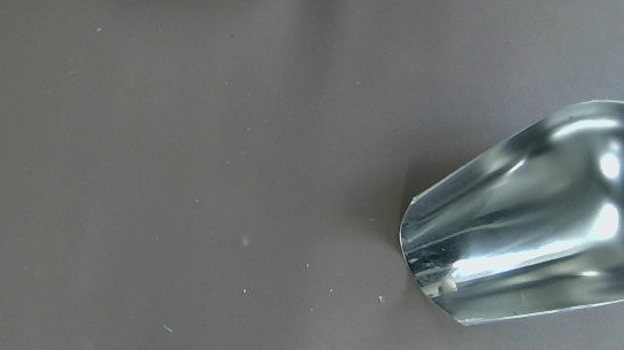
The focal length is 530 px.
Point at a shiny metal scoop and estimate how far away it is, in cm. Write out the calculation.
Pixel: (557, 220)
Opposite edges: (529, 127), (558, 310)
Size in pixels = sqrt((558 - 529)^2 + (310 - 127)^2) = 185 px
Physical size: about 9.5 cm
Depth = focal length * physical size / size in pixels = 530 * 9.5 / 185 = 27.2 cm
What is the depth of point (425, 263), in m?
0.288
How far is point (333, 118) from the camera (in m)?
0.304
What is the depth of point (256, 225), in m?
0.300
